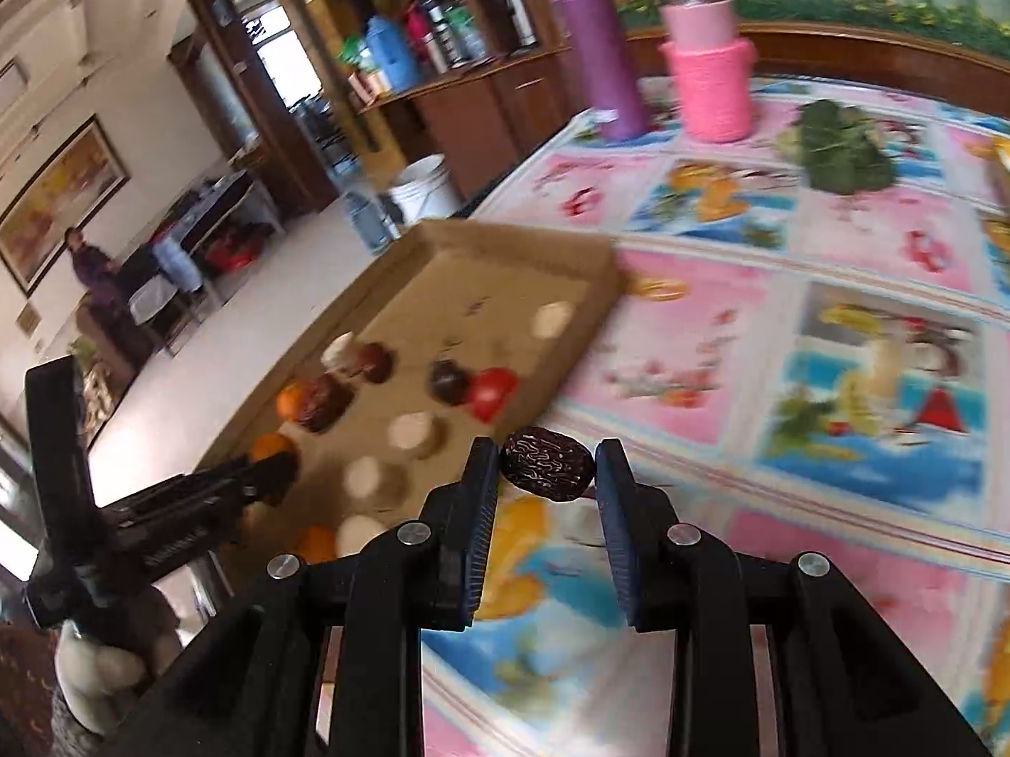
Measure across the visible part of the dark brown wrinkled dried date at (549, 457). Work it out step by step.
Real span ≈ 1.9 cm
Opposite edges: (537, 494), (558, 433)
Apparent span = √((558 − 537)² + (494 − 433)²) = 65 px
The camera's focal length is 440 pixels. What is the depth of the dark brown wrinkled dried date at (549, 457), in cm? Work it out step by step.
Distance from the camera = focal length × real span / apparent span = 440 × 1.9 / 65 = 12.9 cm
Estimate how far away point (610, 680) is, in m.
0.131
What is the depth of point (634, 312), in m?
0.265
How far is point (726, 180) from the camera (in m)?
0.334
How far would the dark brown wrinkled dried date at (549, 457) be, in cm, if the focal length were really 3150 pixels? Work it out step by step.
Distance from the camera = focal length × real span / apparent span = 3150 × 1.9 / 65 = 92.1 cm
